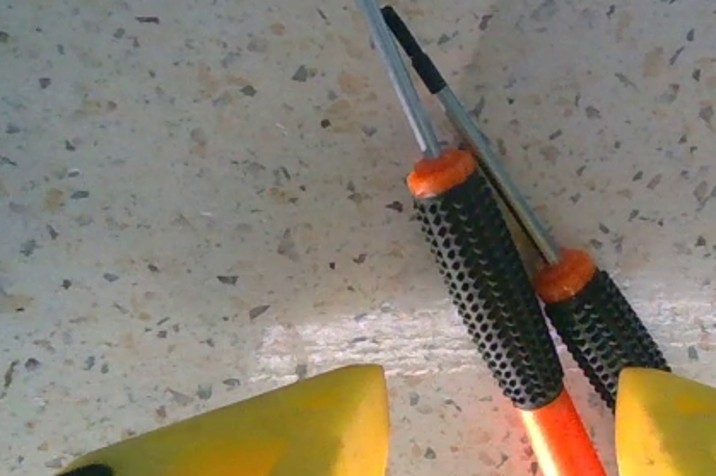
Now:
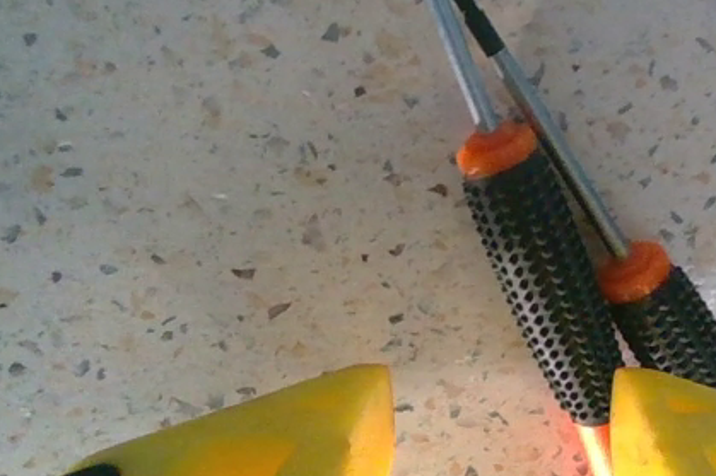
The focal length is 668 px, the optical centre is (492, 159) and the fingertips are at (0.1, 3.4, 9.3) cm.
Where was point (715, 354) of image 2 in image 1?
[634, 346]
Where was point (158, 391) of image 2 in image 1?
[154, 383]
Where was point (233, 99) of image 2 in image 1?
[216, 131]
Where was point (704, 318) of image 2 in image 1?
[625, 315]
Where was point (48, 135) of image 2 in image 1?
[59, 163]
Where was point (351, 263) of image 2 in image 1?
[320, 270]
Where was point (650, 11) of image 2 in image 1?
[574, 51]
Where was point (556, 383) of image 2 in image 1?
[497, 372]
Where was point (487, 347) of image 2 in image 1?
[441, 342]
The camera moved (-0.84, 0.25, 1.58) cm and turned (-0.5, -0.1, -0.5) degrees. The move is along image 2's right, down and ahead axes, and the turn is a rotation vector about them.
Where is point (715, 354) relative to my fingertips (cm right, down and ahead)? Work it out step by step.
In image 1: (634, 346)
Lens distortion: small
With the camera's turn undone = (634, 346) rotated by (0.5, 0.1, 0.5) degrees = (633, 341)
Parallax in x = 633 - 715 = -82 px
Pixels from centre = 633 - 492 = 141 px
Depth = (focal length × move right - pixels from centre × move ahead) / parallax = (668 × (-0.84) - 141 × 1.58) / (-82) = (-561.12 - 222.78) / (-82) = -783.9 / (-82) = 9.6 cm
Right of the camera = (x - centre x) × depth / focal length = (715 - 492) × 9.6 / 668 = 3.2 cm
Down from the camera = (y - centre y) × depth / focal length = (354 - 159) × 9.6 / 668 = 2.8 cm
From the fingertips = (right, down, depth) - fingertips = (3.2, 2.8, 9.6) - (0.1, 3.4, 9.3) = (3.1, -0.6, 0.3) cm
Would the fingertips close on that exact spot? maybe
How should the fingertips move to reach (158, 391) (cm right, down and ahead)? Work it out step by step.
In image 1: (154, 383)
Lens distortion: small, but the shift is too small to rely on once the turn is undone
Estimated depth ≈ 10.0 cm
Right of the camera = (x - centre x) × depth / focal length = (158 - 492) × 10.0 / 668 = -5.0 cm
Down from the camera = (y - centre y) × depth / focal length = (391 - 159) × 10.0 / 668 = 3.5 cm
From the fingertips = (right, down, depth) - fingertips = (-5.0, 3.5, 10.0) - (0.1, 3.4, 9.3) = (-5.1, 0.1, 0.7) cm
Would the fingertips close on that exact spot? no
